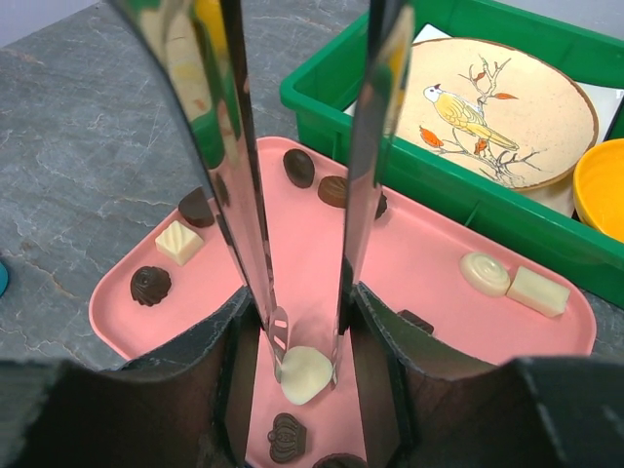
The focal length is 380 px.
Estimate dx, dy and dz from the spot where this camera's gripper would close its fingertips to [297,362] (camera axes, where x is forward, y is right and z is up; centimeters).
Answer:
(8.7, -0.6, -5.8)

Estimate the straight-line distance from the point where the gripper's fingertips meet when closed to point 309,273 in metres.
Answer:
0.14

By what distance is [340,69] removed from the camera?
1.191 feet

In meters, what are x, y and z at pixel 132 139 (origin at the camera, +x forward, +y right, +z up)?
(0.368, -0.173, 0.092)

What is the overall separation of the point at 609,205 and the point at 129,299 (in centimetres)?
36.9

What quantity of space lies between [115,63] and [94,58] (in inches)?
1.18

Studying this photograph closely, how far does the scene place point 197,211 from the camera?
29.7cm

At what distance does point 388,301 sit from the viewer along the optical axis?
27.6cm

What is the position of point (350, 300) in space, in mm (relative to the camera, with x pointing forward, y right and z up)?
(123, 13, -21)

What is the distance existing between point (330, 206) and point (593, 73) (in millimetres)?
297

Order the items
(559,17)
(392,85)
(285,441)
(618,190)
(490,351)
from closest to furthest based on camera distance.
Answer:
(392,85) < (285,441) < (490,351) < (618,190) < (559,17)

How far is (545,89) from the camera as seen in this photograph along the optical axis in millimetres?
360

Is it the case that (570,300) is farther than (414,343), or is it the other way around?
(570,300)

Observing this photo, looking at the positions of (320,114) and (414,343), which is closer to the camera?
(414,343)

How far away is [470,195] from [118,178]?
297 millimetres

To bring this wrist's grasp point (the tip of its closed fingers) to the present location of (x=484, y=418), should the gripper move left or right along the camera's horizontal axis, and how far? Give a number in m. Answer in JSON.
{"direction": "right", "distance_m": 0.021}

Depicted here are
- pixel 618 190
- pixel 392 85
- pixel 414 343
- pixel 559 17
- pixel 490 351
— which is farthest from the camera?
pixel 559 17

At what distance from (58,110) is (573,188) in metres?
0.48

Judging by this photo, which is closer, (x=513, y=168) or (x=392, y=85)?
(x=392, y=85)

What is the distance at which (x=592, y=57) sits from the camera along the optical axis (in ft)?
1.19

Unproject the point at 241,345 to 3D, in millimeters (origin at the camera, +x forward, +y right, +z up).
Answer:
(97, -18, -28)

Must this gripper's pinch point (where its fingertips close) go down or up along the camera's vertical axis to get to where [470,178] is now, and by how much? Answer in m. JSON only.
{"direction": "up", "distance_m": 0.059}

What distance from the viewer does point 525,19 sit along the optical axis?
371 mm

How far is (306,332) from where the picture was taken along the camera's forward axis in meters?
0.27

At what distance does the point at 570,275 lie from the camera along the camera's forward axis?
0.28m

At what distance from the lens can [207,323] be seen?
9.9 centimetres

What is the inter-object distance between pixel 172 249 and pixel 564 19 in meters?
0.49
